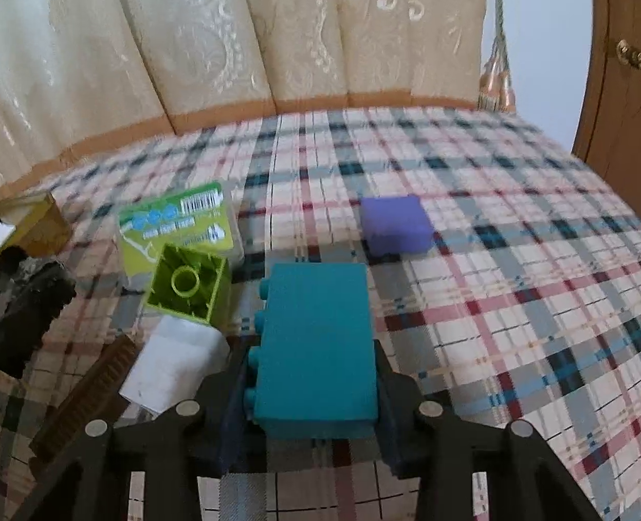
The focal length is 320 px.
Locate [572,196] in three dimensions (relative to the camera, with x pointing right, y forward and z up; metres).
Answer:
(0.255, 0.239, 0.065)

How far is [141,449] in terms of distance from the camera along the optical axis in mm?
60

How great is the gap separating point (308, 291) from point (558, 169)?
34.3cm

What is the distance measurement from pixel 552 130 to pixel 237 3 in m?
0.572

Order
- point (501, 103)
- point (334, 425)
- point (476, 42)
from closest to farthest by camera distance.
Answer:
point (334, 425), point (476, 42), point (501, 103)

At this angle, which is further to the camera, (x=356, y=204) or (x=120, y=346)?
(x=356, y=204)

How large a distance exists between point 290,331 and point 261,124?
0.342 metres

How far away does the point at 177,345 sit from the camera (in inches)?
5.18

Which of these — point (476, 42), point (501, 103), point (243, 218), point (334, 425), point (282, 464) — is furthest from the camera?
point (501, 103)

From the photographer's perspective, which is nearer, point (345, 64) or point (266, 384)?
point (266, 384)

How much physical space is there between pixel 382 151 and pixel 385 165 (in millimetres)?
30

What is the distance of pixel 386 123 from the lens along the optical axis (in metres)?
0.357

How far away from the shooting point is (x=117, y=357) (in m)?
0.134

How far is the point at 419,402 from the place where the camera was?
0.264 ft

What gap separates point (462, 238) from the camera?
20.2 centimetres

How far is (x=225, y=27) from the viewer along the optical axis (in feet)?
0.957

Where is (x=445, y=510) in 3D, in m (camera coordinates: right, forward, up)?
(0.025, 0.043, -0.047)

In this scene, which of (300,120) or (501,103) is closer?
(300,120)

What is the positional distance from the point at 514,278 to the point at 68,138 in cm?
59.8

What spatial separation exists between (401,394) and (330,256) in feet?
0.398

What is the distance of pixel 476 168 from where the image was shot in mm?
273

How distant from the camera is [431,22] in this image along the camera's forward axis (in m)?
0.300

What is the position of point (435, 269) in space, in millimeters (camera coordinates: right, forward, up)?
(70, 185, -5)
